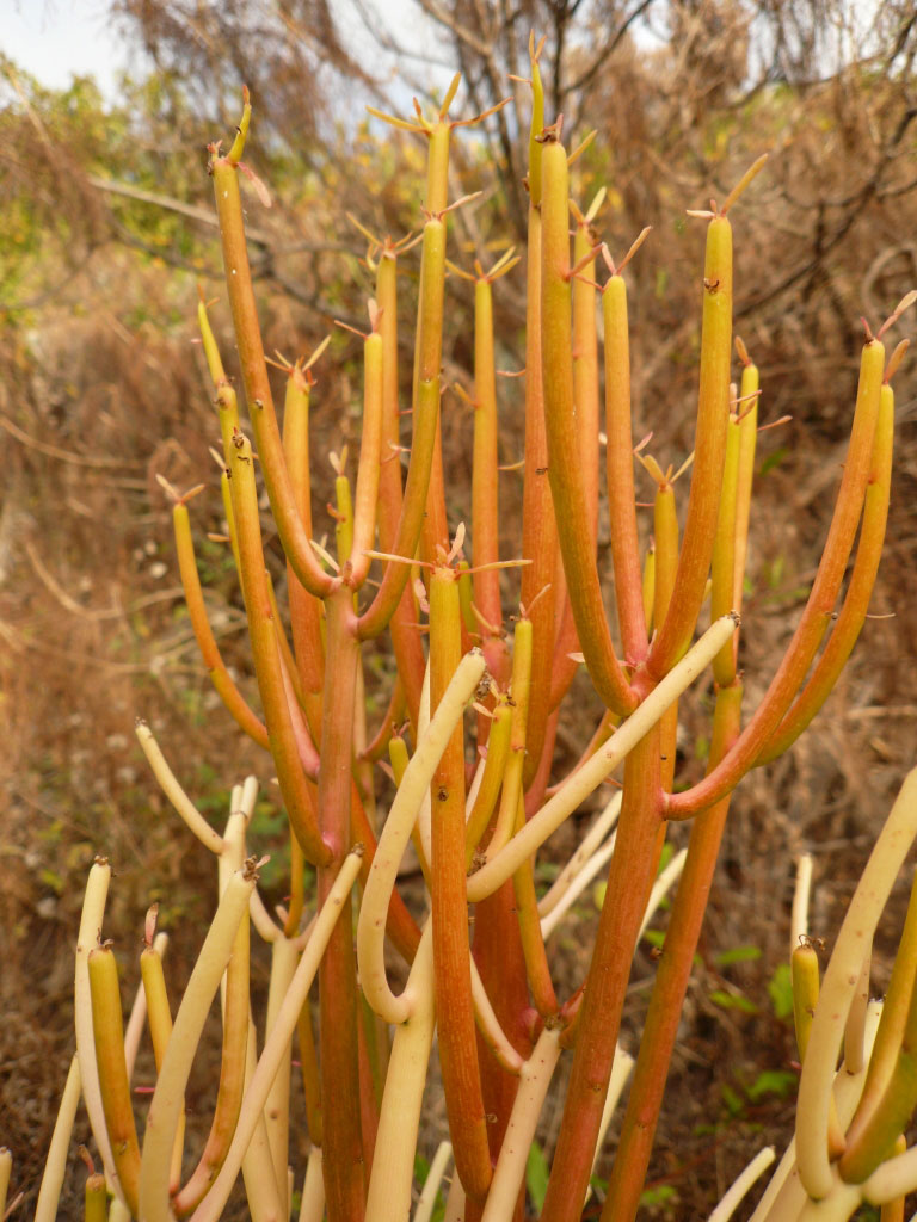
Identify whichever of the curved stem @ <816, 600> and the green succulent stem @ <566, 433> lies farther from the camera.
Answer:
The curved stem.
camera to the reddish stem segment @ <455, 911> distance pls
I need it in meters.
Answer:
0.335 meters.
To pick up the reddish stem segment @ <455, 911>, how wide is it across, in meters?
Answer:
0.008 meters.
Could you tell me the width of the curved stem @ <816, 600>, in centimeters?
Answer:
0.7 centimeters.
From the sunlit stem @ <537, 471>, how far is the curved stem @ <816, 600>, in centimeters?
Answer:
10.4 centimeters.
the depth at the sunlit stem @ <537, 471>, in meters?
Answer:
0.414 meters.
